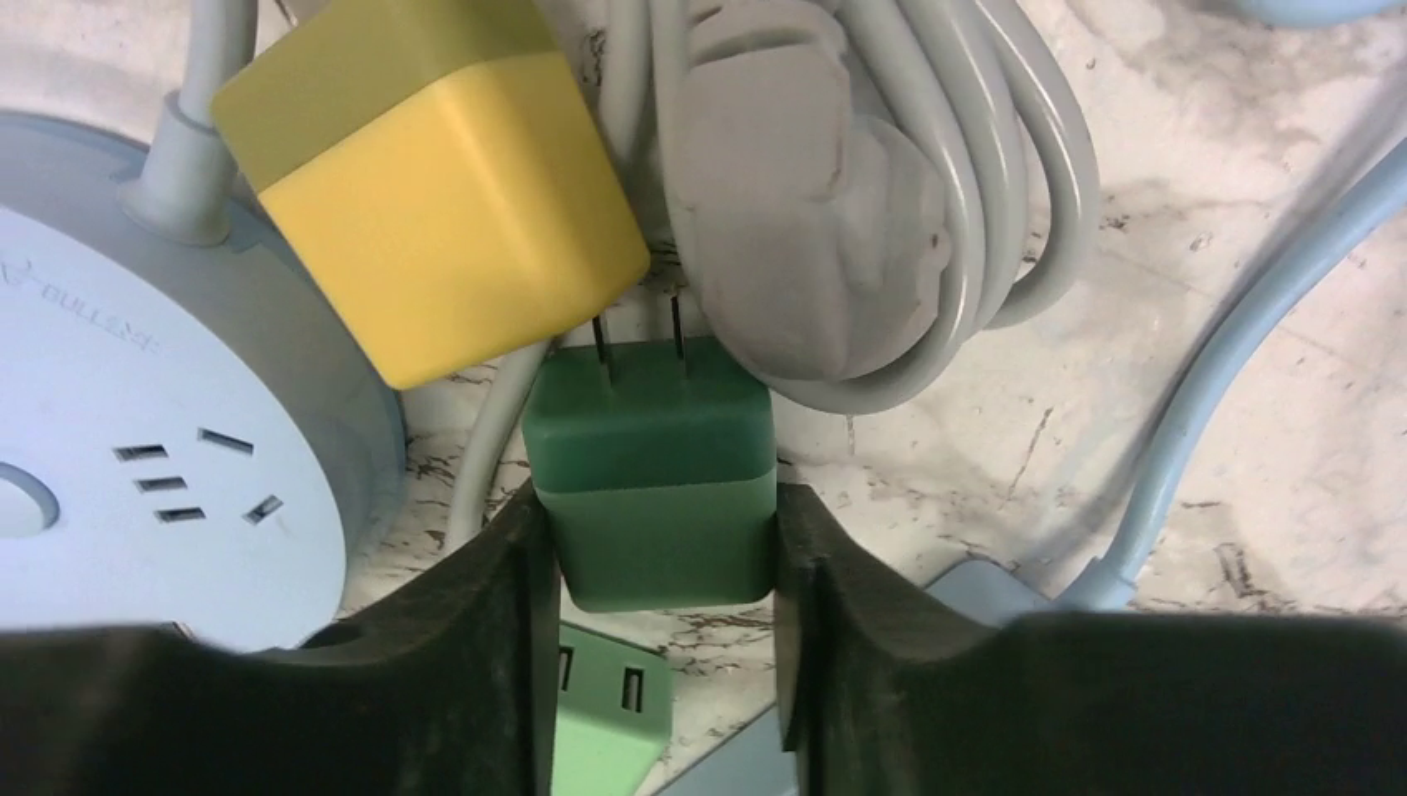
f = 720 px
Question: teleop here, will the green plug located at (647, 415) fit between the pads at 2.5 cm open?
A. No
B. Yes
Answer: A. No

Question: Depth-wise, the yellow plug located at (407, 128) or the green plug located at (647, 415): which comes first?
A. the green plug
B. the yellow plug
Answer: B. the yellow plug

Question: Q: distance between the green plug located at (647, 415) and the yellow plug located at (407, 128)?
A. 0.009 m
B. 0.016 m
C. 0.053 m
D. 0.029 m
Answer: C. 0.053 m

